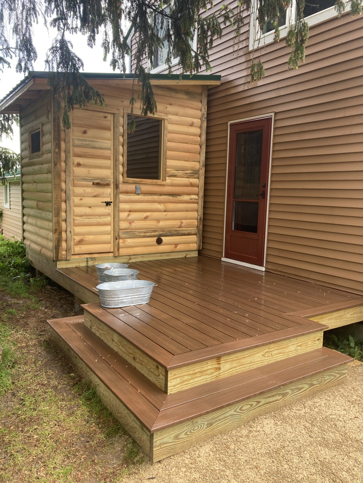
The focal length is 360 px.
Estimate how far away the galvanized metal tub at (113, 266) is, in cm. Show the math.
Edges: (96, 269), (128, 265)
Physical size ≈ 36.1 cm
Size in pixels = √((128 − 96)² + (269 − 265)²) = 32 px
Depth = focal length × physical size ÷ size in pixels = 360 × 36.1 ÷ 32 = 406.1 cm
